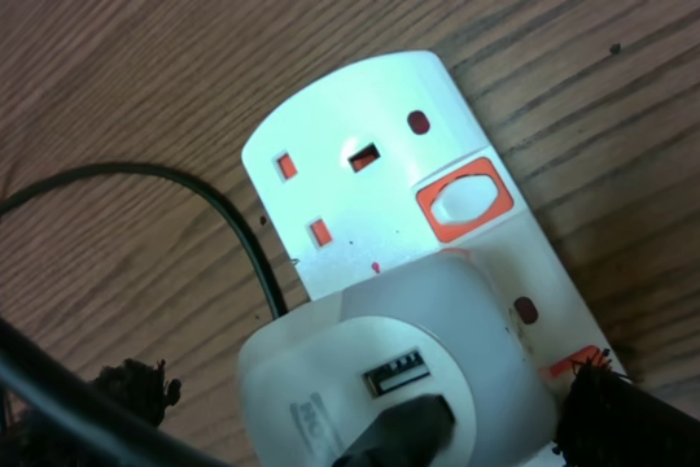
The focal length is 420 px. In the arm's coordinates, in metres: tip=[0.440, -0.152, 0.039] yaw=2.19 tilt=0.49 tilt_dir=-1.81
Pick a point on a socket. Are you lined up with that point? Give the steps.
Socket: pixel (348, 167)
Where the gripper would land: (367, 386)
Gap right in the picture ≈ -0.014 m
Gap up in the picture ≈ 0.051 m
Picture right, in the arm's axes = (cos(yaw), sin(yaw)) = (cos(2.19), sin(2.19)) = (-0.580, 0.814)
Picture up, in the arm's axes = (-sin(yaw), cos(yaw)) = (-0.814, -0.580)
Move = gap right × picture right + gap up × picture up = -0.014 × (-0.580, 0.814) + 0.051 × (-0.814, -0.580) = (-0.033, -0.041) m
New position = tip + move = (0.440, -0.152) + (-0.033, -0.041) = (0.407, -0.193) m
Distance to move = √((-0.033)² + (-0.041)²) = 0.053 m
Lined up (within 0.02 m)? 0.053 ≥ 0.02, so no
